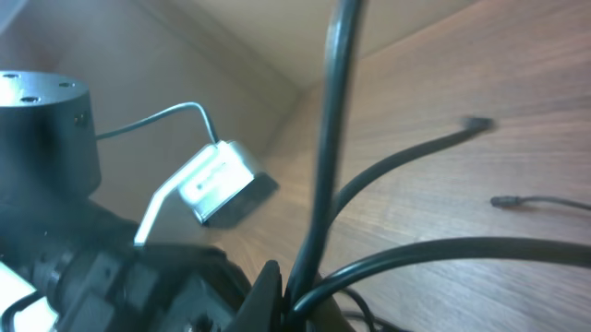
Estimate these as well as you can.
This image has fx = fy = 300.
Out of the surface at [283, 157] and the surface at [358, 255], closest to the camera is the surface at [358, 255].
Out of the surface at [341, 264] and the surface at [80, 40], closest to the camera is the surface at [341, 264].
Out of the surface at [67, 230] and the surface at [404, 98], closest to the camera is the surface at [67, 230].
The distance between the camera and the surface at [150, 80] comes out to 87.3 cm.
